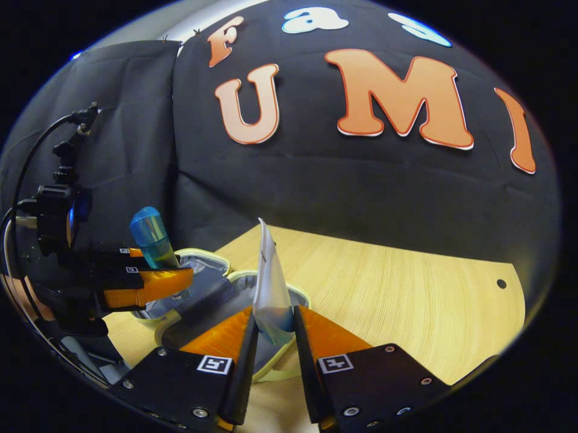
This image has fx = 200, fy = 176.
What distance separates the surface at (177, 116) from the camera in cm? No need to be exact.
roughly 66 cm
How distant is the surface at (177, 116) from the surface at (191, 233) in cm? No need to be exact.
roughly 64 cm
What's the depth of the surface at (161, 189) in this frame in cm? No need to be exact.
roughly 67 cm
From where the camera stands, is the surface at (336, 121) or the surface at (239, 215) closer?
the surface at (336, 121)
